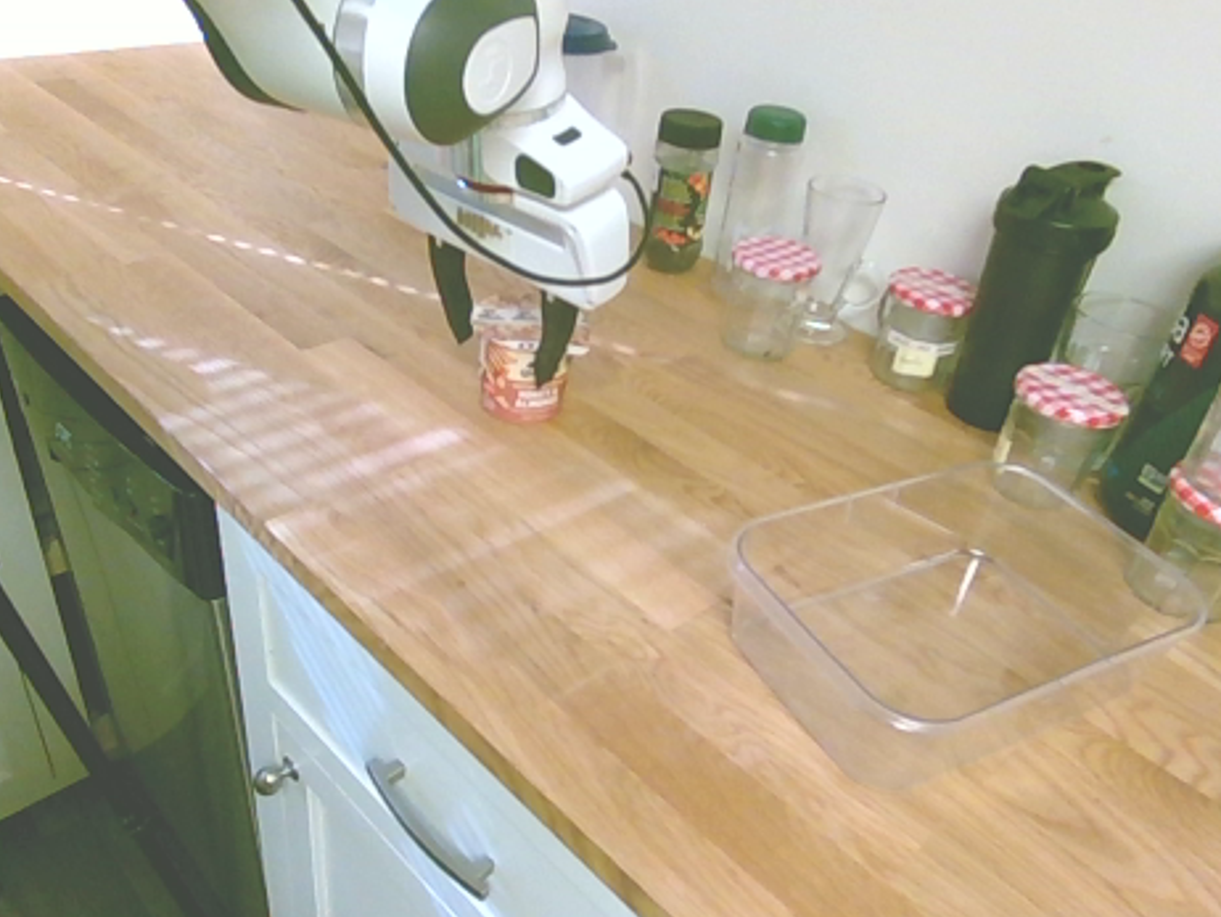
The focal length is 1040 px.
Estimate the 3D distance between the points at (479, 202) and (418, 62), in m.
0.192
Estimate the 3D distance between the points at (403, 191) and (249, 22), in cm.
21.1
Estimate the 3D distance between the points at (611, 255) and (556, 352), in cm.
11.2
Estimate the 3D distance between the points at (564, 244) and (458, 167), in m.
0.083
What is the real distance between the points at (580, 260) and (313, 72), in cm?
20.1
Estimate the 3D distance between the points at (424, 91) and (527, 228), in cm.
17.2
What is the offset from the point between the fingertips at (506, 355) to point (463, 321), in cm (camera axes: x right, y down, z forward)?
-3.3, -2.7, 0.2
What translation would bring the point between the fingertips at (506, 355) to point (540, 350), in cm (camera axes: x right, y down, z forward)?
2.8, 0.4, -4.9
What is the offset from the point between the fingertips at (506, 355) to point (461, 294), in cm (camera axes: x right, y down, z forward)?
-3.4, -4.4, -1.7
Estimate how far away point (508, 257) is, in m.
0.723
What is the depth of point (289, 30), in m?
0.549
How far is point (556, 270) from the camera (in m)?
0.700
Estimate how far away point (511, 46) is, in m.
0.557
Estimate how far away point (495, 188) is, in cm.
68.2
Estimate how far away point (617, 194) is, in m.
0.671
